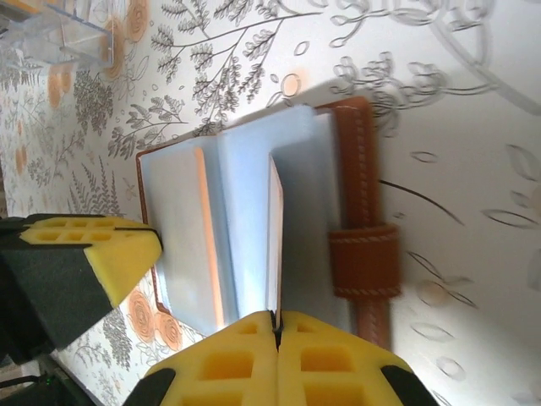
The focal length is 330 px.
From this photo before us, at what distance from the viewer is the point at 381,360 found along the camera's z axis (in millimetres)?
64

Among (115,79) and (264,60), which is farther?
(115,79)

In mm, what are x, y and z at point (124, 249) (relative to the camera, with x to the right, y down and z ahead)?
(-76, 24, 167)

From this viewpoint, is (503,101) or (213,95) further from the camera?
(213,95)

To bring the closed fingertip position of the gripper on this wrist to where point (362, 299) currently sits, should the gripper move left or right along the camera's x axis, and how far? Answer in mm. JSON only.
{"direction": "right", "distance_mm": 26}

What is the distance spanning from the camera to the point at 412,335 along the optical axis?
10.6 cm

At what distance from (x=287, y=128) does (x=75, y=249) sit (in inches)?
4.49

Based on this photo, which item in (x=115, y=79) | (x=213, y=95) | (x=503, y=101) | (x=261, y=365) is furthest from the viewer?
(x=115, y=79)

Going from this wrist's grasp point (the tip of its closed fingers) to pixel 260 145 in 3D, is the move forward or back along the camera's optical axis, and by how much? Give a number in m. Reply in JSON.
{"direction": "forward", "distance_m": 0.028}

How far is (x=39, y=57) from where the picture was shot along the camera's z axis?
35.4 cm

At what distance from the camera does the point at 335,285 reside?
10.3cm

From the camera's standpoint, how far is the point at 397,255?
0.098m

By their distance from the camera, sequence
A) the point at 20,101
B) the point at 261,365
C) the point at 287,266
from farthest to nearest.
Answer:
the point at 20,101 > the point at 287,266 > the point at 261,365

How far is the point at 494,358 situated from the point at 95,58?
30.3 centimetres

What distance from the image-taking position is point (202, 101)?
0.168m

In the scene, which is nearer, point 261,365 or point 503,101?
point 261,365

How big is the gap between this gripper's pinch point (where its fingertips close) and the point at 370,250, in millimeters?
35

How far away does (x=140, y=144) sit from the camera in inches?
8.57

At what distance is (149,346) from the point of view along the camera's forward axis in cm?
24.0

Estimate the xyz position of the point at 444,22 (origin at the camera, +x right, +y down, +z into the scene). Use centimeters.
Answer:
(4.8, -5.0, 9.1)

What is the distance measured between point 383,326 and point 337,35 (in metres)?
0.100

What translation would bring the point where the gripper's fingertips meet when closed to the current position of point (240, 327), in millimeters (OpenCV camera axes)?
(-9, -5, -14)

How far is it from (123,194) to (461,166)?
0.731 feet

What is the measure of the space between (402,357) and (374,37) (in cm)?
10.4

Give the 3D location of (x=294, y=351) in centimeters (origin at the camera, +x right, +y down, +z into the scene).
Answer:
(0.4, 3.1, 6.9)

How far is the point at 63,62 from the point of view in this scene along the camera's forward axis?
30.4 cm

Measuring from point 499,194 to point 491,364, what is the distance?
0.156 feet
